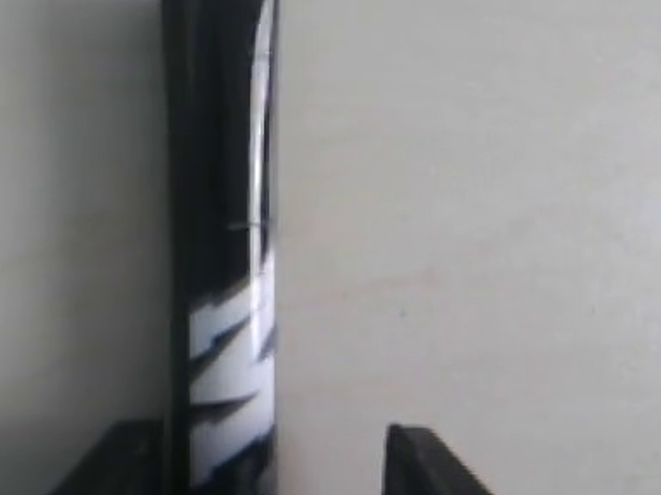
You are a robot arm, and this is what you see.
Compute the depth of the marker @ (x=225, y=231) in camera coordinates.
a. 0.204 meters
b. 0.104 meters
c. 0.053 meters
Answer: b. 0.104 meters
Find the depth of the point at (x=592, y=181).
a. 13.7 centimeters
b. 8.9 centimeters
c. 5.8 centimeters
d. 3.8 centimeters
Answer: a. 13.7 centimeters
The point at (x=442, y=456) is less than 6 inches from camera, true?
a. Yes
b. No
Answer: a. Yes
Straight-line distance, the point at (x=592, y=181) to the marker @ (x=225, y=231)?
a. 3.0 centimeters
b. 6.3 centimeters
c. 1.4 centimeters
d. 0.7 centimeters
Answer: b. 6.3 centimeters
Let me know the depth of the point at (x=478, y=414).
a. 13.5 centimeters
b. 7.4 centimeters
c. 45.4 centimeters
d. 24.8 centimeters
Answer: a. 13.5 centimeters
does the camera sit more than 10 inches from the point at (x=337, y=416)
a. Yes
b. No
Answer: b. No
